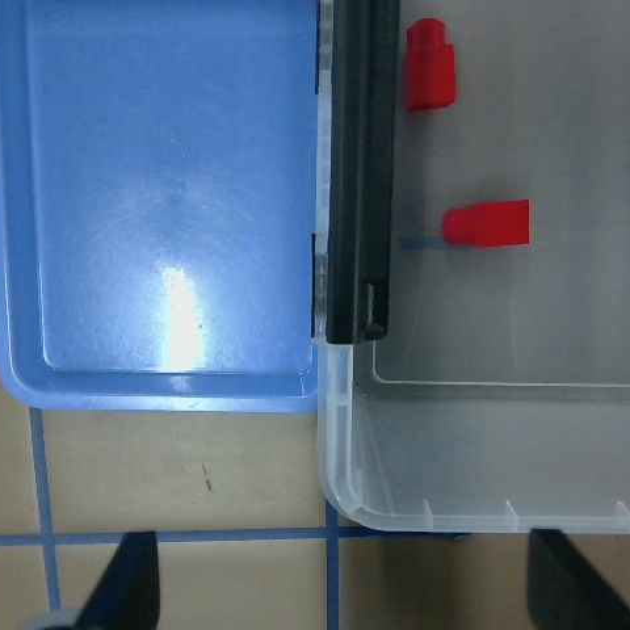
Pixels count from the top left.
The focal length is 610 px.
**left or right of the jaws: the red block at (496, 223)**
Right

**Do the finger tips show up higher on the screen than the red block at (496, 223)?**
No

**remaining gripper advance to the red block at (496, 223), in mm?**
276 mm

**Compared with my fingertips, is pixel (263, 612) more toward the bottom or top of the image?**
Bottom

